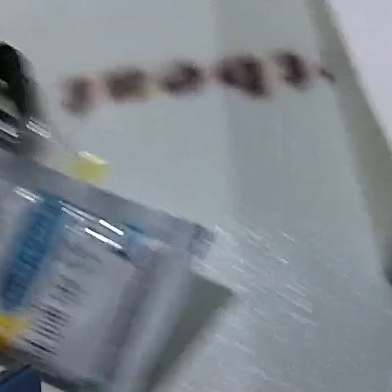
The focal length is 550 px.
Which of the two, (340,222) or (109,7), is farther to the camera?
(109,7)

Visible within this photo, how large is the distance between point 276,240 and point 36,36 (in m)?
0.18

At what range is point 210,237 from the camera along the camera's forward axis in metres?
0.18

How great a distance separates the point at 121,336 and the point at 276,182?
8.6 centimetres

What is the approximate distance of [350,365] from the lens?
0.17 m

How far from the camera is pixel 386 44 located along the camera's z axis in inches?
9.93

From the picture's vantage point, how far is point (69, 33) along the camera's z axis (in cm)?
28.4

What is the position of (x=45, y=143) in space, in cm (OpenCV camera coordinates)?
(-6.7, -2.4, 24.0)

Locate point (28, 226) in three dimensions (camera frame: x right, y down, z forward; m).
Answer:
(-0.059, 0.010, 0.187)

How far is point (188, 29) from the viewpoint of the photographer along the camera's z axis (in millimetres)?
274

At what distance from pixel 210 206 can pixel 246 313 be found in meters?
0.05

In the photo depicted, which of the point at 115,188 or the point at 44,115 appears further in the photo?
the point at 44,115

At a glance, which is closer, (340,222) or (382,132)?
(382,132)

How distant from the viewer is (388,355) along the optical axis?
0.564 ft

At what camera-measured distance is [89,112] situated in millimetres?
248

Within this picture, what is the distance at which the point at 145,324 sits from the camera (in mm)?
175

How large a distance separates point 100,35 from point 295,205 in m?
0.14
